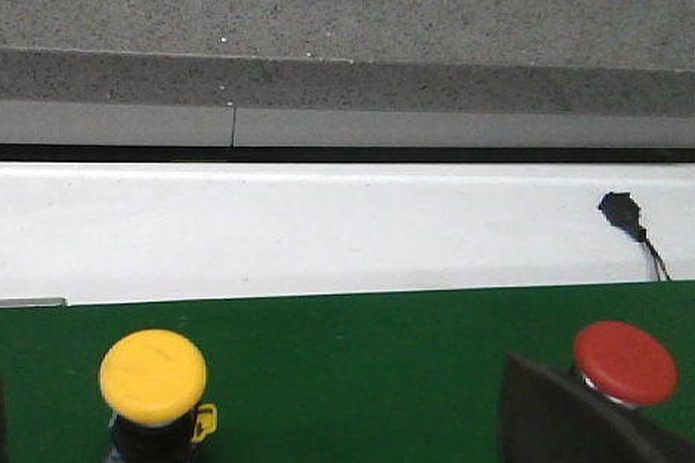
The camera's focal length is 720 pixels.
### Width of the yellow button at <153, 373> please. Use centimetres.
I'd put it at 3.7 cm.

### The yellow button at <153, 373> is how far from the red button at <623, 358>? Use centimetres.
Straight line: 18.5 cm.

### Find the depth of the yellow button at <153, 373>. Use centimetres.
The camera is 25.8 cm from the yellow button at <153, 373>.

